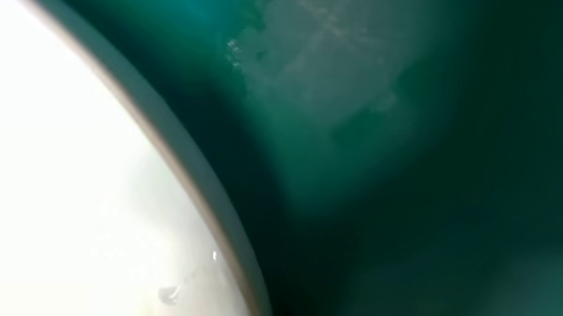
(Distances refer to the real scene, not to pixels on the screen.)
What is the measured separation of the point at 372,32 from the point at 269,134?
2.5cm

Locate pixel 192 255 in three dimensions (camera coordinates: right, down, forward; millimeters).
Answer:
(-19, 21, 98)

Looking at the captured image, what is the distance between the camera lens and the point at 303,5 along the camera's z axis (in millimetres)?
74

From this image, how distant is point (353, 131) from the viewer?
0.262 feet

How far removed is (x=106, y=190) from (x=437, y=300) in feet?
0.228

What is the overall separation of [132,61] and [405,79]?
49 mm

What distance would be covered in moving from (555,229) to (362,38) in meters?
0.045

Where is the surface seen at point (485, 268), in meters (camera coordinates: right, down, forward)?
(0.036, 0.020, 0.083)

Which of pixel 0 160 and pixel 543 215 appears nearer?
pixel 543 215

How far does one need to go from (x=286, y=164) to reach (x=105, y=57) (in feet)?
0.129

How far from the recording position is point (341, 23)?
0.242 ft

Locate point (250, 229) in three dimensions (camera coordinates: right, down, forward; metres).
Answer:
(-0.006, 0.014, 0.094)

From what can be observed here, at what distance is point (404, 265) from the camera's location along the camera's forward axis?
8.7 cm

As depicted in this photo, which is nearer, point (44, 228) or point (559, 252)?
point (559, 252)

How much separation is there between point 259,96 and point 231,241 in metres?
0.030

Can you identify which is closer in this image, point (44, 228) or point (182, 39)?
point (182, 39)

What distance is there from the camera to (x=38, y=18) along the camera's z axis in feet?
0.288

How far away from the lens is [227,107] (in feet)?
0.277

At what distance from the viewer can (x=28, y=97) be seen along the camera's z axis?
0.094m

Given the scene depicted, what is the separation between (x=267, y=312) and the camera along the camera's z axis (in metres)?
0.092

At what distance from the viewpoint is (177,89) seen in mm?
86
